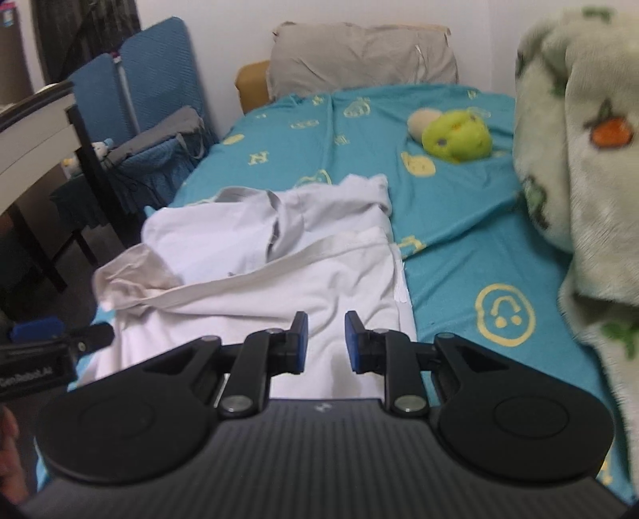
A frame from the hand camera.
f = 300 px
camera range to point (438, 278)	0.29 meters.
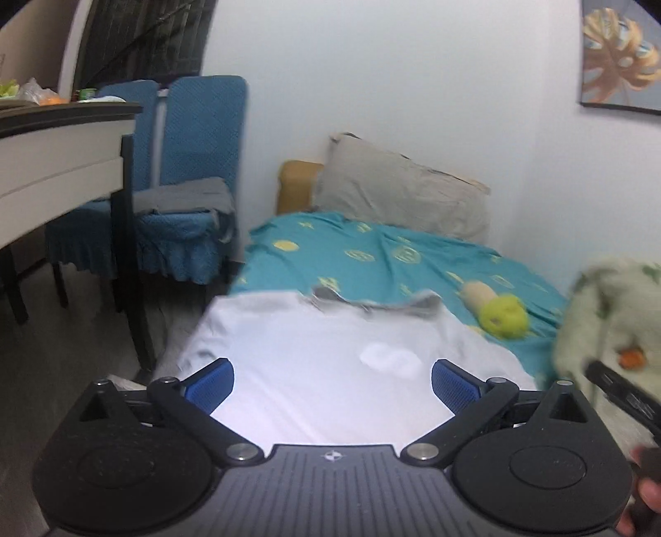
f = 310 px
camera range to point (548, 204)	1.12 meters.
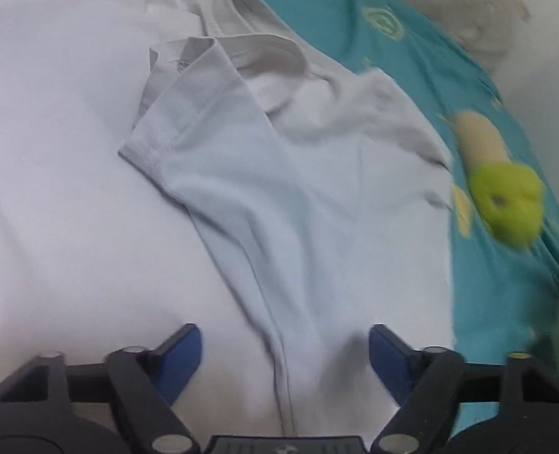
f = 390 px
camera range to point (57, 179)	0.15 meters.
